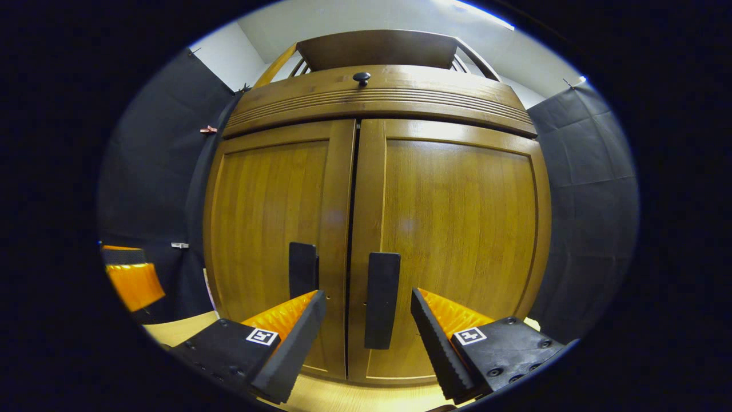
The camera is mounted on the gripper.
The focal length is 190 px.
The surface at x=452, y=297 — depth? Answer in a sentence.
That's 7 inches.
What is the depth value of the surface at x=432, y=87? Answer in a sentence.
The camera is 8 inches from the surface at x=432, y=87.
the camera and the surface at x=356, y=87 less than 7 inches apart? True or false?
false
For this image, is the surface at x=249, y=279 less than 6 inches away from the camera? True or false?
false
